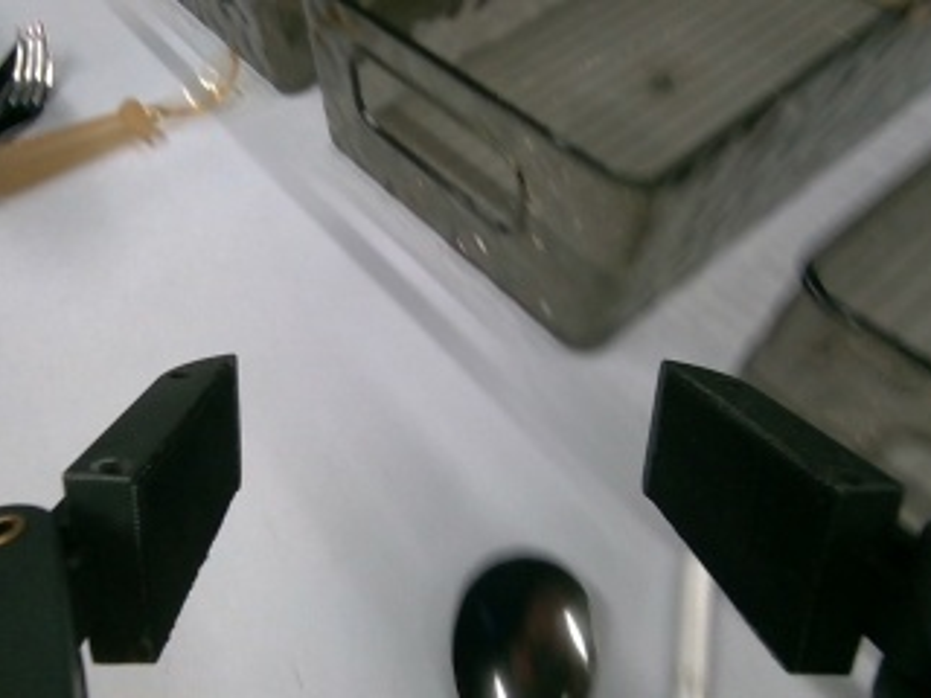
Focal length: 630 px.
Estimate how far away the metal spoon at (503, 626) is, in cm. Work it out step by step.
Real size ≈ 3.3 cm
Edge pixels: (455, 626), (589, 626)
Size in the image = 589 - 455 = 134 px
Depth = focal length × real size / size in the image = 630 × 3.3 / 134 = 15.5 cm
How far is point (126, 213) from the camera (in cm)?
26.6
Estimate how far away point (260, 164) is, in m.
0.273
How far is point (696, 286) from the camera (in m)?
0.218
